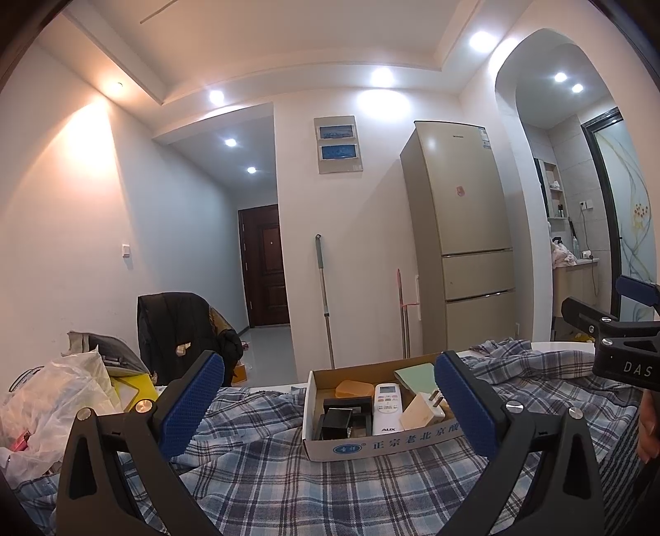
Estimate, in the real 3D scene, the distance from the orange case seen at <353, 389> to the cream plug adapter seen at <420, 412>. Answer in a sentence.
A straight line from the orange case seen at <353, 389> to the cream plug adapter seen at <420, 412> would be 145 millimeters long.
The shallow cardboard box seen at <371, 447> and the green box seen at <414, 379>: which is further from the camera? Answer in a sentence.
Of the shallow cardboard box seen at <371, 447> and the green box seen at <414, 379>, the one farther from the camera is the green box.
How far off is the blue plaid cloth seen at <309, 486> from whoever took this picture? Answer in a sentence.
The estimated depth of the blue plaid cloth seen at <309, 486> from the camera is 197 millimeters.
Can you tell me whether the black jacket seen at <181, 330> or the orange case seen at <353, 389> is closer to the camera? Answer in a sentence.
Between the black jacket seen at <181, 330> and the orange case seen at <353, 389>, the lens is nearest to the orange case.
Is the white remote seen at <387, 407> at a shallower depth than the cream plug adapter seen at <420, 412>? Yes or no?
No.
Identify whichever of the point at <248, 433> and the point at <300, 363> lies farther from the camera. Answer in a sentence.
Looking at the point at <248, 433> and the point at <300, 363>, the one further back is the point at <300, 363>.
